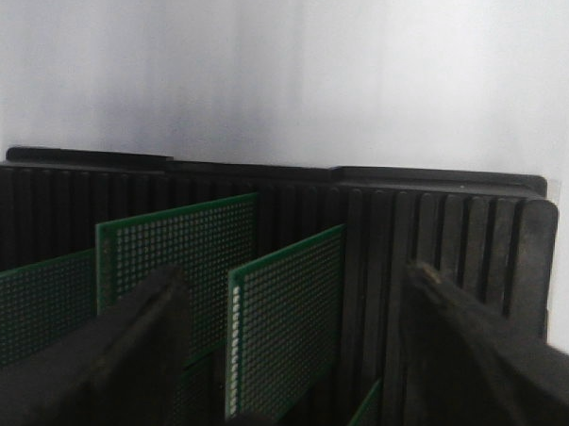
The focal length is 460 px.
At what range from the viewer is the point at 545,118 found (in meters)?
0.21

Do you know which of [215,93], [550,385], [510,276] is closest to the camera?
[550,385]

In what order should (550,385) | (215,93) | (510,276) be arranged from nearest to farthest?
(550,385)
(510,276)
(215,93)

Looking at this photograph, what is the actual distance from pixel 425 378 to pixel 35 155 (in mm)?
233

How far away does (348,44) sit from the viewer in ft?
0.73

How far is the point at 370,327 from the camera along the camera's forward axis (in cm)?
19.8

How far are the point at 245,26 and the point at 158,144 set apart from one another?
0.247ft

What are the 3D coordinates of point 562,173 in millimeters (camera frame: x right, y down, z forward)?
(125, -18, 209)

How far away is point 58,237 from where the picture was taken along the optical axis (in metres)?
0.22

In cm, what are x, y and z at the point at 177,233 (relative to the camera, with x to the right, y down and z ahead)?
(-3.7, 0.7, 16.3)

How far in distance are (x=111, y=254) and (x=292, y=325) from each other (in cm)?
6.6

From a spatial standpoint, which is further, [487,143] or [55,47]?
[55,47]

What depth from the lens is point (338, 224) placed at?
194 millimetres

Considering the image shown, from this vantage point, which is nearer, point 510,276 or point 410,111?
point 510,276

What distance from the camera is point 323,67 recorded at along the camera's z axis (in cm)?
22.5

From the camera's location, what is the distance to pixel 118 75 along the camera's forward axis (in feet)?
0.80

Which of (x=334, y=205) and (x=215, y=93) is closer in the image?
(x=334, y=205)

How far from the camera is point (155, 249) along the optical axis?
0.510ft

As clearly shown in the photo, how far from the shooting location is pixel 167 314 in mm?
100

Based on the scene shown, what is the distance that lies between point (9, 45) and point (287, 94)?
0.16m

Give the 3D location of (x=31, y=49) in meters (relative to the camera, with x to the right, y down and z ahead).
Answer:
(-0.138, -0.089, 0.251)

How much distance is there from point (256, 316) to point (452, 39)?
0.16 meters

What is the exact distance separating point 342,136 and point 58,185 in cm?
13.5
